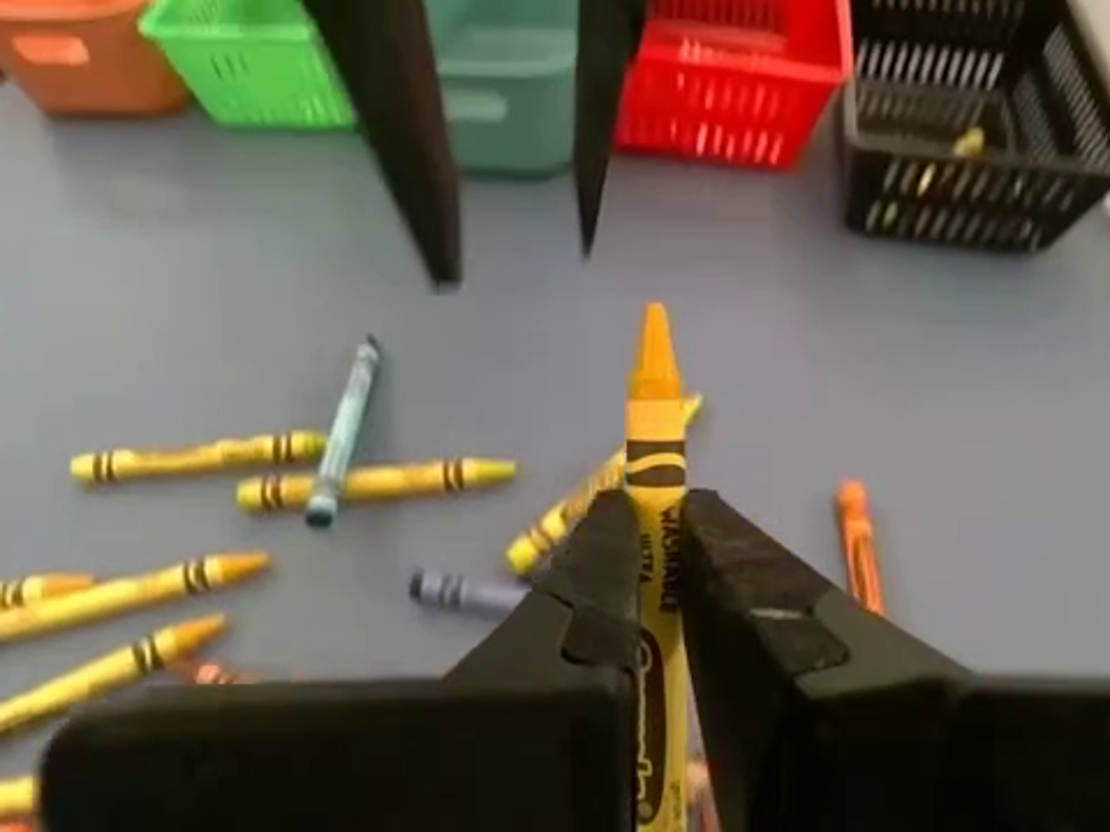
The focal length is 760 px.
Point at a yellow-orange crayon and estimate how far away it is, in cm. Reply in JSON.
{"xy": [128, 463], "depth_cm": 25.6}
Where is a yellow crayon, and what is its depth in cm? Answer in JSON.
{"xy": [209, 574], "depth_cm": 23.2}
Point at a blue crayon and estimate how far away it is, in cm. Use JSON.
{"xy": [322, 507], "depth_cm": 23.4}
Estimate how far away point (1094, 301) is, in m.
0.310
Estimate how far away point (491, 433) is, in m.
0.272
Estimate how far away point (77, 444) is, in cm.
26.9
